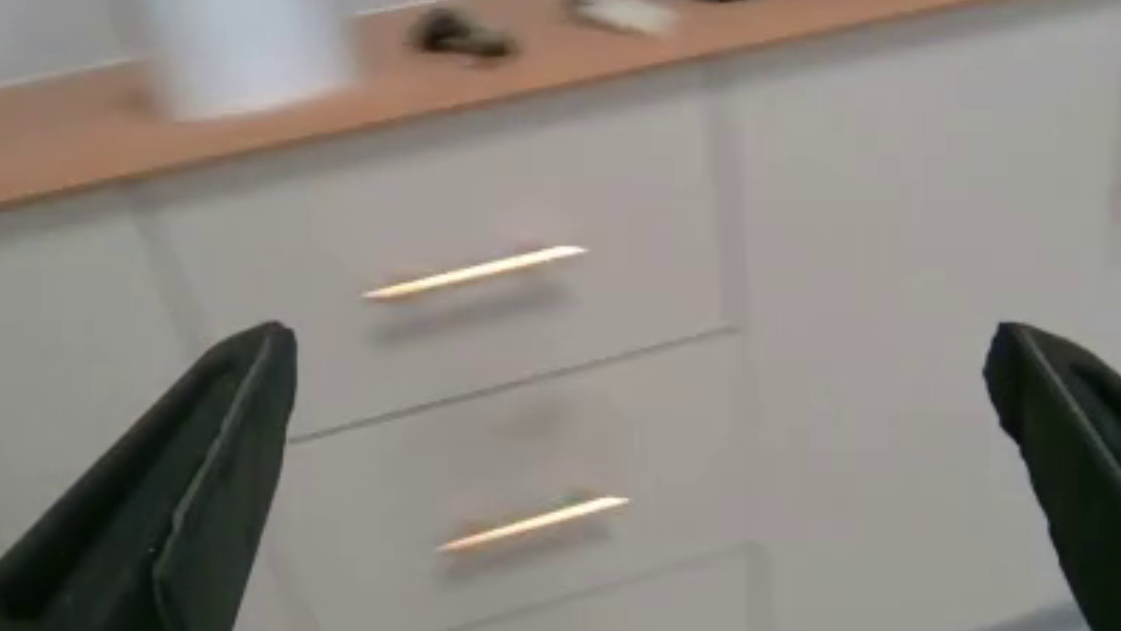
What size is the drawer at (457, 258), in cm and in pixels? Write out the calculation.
True span ≈ 37.3 cm
Edges: (201, 313), (711, 205)
Span in the image = √((711 - 201)² + (313 - 205)²) = 521 px
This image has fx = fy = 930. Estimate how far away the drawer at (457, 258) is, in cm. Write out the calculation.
Distance = focal length · true span / span in the image = 930 · 37.3 / 521 = 66.6 cm
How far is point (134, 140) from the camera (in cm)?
56.5
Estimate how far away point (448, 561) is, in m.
0.775
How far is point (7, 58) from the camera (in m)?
1.043
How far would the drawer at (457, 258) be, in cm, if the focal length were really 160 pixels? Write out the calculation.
Distance = focal length · true span / span in the image = 160 · 37.3 / 521 = 11.5 cm
